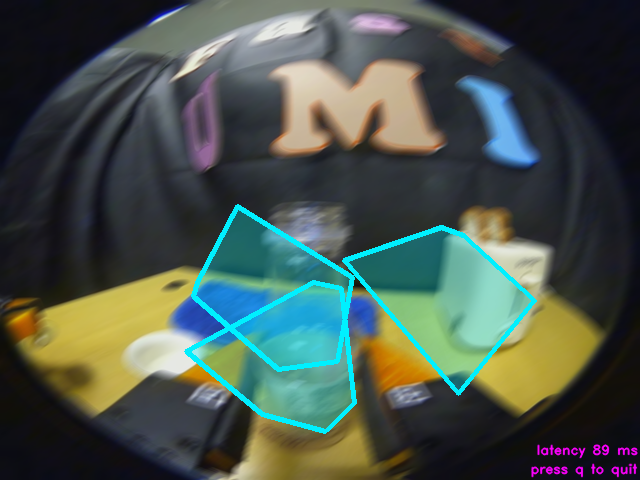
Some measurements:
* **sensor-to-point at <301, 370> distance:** 8.1 centimetres
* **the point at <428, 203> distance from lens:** 41.4 centimetres
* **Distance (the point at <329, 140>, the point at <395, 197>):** 20.6 centimetres
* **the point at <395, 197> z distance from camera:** 43.0 centimetres
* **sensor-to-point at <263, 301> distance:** 36.5 centimetres
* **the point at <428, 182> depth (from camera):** 40.3 centimetres
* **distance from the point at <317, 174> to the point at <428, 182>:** 24.9 centimetres
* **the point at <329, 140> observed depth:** 43.2 centimetres
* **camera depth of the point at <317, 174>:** 46.1 centimetres
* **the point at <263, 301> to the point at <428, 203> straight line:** 40.5 centimetres
